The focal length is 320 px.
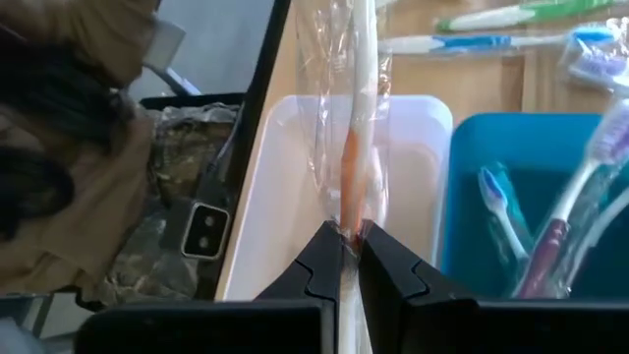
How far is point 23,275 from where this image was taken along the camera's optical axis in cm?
49.5

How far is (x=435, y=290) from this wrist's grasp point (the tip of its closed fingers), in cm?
5.0

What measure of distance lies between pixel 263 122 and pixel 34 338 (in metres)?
0.621

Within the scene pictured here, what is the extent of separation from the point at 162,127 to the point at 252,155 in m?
0.434

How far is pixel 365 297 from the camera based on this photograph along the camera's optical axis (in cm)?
8.7

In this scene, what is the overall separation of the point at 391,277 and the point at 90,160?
61.0 cm

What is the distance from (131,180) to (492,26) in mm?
590

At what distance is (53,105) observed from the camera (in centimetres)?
49.5

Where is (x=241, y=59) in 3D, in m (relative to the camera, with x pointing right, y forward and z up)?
(-0.351, 1.398, 0.516)

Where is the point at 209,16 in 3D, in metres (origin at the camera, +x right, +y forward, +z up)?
(-0.550, 1.563, 0.793)

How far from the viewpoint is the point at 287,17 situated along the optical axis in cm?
34.2

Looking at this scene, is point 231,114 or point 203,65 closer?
point 231,114

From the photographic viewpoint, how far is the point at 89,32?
1.705 feet

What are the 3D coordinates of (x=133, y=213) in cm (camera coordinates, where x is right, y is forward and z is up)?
(-34.6, 58.4, -6.8)

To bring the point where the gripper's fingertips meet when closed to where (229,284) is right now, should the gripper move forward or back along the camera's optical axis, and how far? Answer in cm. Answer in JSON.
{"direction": "forward", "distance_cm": 9.8}

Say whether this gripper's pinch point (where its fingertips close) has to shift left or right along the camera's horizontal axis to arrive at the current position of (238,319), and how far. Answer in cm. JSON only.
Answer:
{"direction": "left", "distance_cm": 1.9}

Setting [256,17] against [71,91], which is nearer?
[71,91]

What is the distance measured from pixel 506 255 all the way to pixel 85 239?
0.607 metres

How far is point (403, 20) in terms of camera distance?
28.9cm

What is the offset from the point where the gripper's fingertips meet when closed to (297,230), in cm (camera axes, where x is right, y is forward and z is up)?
(-3.1, 15.9, -2.6)

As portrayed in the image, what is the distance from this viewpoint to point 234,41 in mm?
1447

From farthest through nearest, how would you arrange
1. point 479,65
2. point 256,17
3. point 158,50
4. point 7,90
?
point 256,17
point 158,50
point 7,90
point 479,65

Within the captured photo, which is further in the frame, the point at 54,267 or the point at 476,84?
the point at 54,267

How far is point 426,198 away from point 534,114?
91 millimetres

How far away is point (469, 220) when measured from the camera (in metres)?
0.225

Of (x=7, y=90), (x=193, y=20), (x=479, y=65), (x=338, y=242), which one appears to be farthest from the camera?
(x=193, y=20)

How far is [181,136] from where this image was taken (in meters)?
0.623
